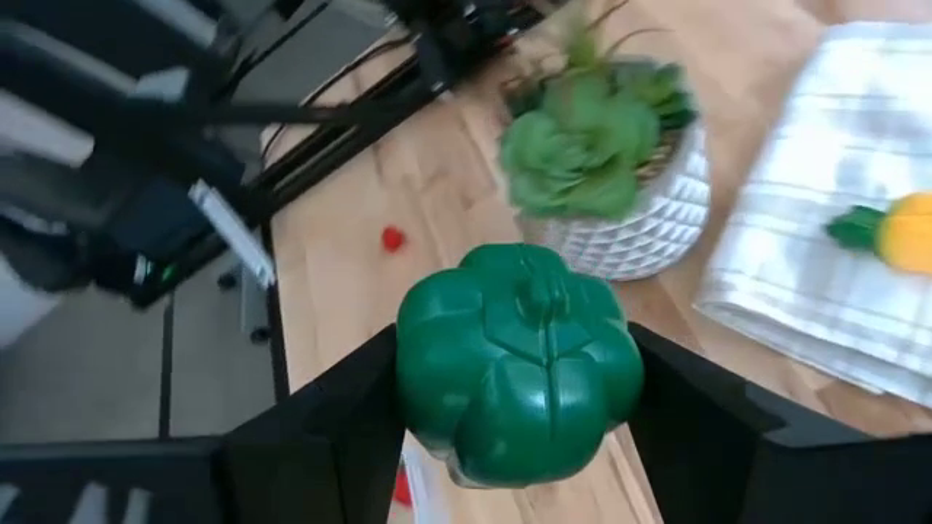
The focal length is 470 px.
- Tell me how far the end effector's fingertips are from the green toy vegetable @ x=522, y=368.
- about 1.3 inches
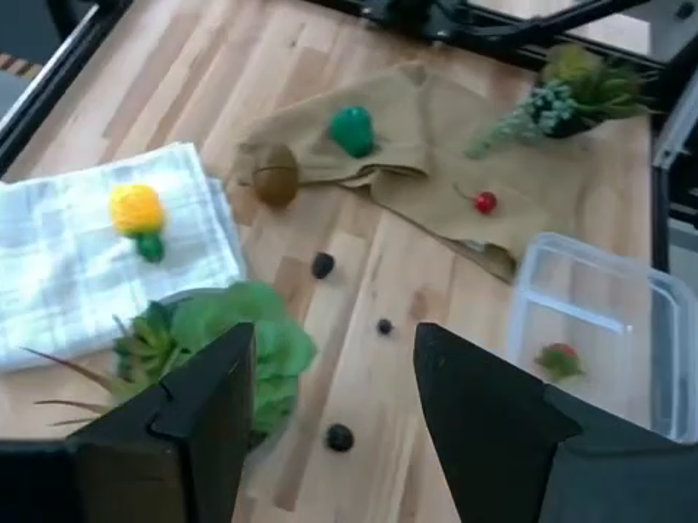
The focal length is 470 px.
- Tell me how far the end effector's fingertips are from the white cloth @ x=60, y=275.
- about 16.3 inches
